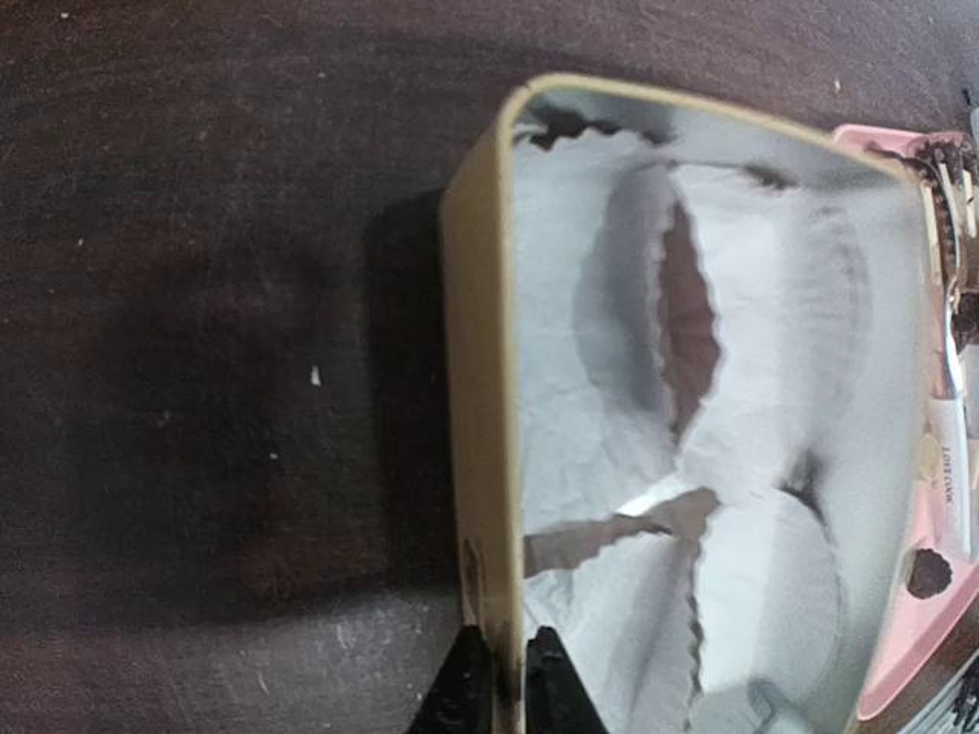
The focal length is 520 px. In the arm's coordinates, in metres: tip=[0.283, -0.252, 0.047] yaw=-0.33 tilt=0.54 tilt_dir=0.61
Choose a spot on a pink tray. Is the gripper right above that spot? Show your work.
Pink tray: at (920, 627)
Going straight down, the gripper lands at: (508, 649)
Error right in the image ≈ 0.292 m
Error up in the image ≈ -0.100 m, after correcting for the viewing angle (in raw pixels, the point is above the landing spot)
Image right, in the arm's axes = (cos(yaw), sin(yaw)) = (cos(-0.33), sin(-0.33)) = (0.946, -0.324)
Image up, in the arm's axes = (-sin(yaw), cos(yaw)) = (0.324, 0.946)
Move = error right × image right + error up × image up = 0.292 × (0.946, -0.324) + (-0.100) × (0.324, 0.946) = (0.244, -0.189) m
Goal = tip + move = (0.283, -0.252) + (0.244, -0.189) = (0.527, -0.441) m
Distance to move = √(0.244² + (-0.189)²) = 0.309 m
Lined up (within 0.02 m)? 0.309 ≥ 0.02, so no
